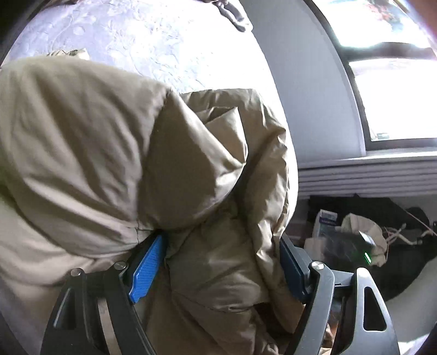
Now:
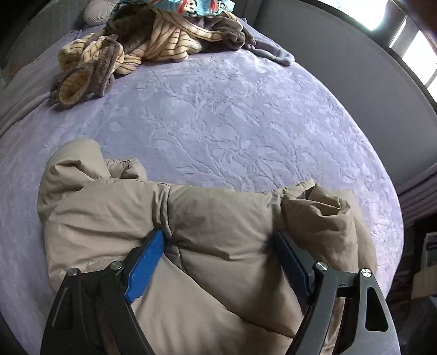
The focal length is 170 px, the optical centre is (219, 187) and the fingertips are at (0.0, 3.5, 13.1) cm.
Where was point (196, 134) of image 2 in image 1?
[145, 54]
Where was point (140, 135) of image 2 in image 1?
[99, 43]
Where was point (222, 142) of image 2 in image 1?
[163, 66]
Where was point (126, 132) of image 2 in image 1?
[86, 38]
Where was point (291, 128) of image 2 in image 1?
[221, 75]
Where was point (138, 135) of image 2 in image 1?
[97, 42]
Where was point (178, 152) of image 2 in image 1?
[127, 63]
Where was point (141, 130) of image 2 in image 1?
[101, 39]
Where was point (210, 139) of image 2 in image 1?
[154, 61]
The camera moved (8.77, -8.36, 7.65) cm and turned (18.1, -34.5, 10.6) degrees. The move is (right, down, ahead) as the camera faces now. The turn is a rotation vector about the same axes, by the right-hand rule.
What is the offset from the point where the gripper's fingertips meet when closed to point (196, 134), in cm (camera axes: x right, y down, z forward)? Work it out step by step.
Same point in image 1: (145, 54)
Lens distortion: too large to triangulate
Depth by eye ≈ 23.8 cm
Right of the camera ≈ -3.3 cm
Down from the camera ≈ -7.7 cm
From the fingertips = (right, down, depth) - fingertips = (-3.3, -7.7, 23.8) - (0.0, 3.5, 13.1) = (-3.3, -11.2, 10.7) cm
Between the fingers? no
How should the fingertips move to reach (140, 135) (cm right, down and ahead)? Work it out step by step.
Same point in image 1: (99, 43)
Lens distortion: too large to triangulate
Depth by eye ≈ 22.2 cm
Right of the camera ≈ -11.5 cm
Down from the camera ≈ -7.5 cm
From the fingertips = (right, down, depth) - fingertips = (-11.5, -7.5, 22.2) - (0.0, 3.5, 13.1) = (-11.5, -11.0, 9.1) cm
Between the fingers? no
